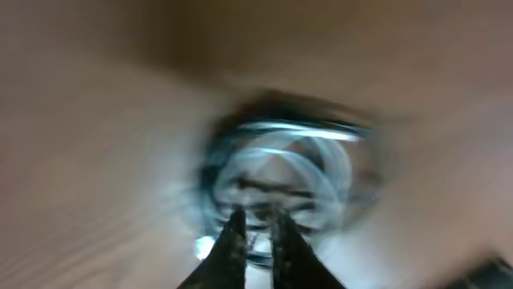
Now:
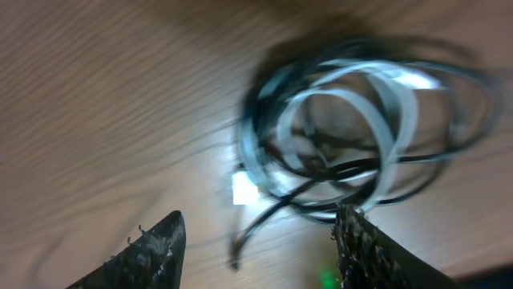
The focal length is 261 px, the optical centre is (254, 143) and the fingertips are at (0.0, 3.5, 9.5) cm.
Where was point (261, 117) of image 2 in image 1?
[216, 182]
